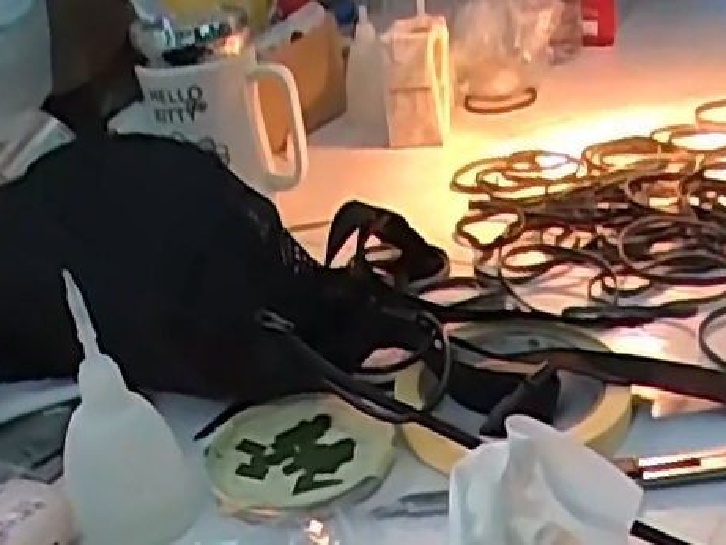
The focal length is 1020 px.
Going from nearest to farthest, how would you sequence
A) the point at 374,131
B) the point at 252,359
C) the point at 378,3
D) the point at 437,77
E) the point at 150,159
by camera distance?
the point at 252,359 → the point at 150,159 → the point at 437,77 → the point at 374,131 → the point at 378,3

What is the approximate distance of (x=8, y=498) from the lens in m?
0.41

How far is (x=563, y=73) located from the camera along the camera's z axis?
1.00 m

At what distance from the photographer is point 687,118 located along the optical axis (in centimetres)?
77.2

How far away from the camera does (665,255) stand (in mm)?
557

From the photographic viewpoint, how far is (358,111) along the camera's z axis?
2.776 feet

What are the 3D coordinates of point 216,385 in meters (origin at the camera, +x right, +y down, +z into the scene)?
(-0.069, 0.053, 0.483)

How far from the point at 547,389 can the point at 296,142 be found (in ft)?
0.96

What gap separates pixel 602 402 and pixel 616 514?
0.276 ft

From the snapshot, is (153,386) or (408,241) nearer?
(153,386)

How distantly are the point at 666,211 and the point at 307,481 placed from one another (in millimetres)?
278

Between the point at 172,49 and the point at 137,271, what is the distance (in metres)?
0.20

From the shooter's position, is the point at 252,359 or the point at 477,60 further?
the point at 477,60

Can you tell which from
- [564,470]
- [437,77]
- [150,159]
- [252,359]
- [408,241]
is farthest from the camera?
[437,77]

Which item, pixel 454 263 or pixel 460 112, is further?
pixel 460 112

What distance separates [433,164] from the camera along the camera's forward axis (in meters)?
0.78

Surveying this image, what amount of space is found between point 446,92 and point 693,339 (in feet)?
1.15

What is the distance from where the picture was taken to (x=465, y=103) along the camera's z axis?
87.0 centimetres

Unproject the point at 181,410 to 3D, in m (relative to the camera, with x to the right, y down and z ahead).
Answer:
(-0.088, 0.067, 0.493)

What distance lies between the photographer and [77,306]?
1.210 feet

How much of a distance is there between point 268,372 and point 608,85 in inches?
27.48

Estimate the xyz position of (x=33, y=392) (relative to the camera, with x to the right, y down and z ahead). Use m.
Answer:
(-0.158, 0.058, 0.486)

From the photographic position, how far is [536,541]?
36.0 centimetres
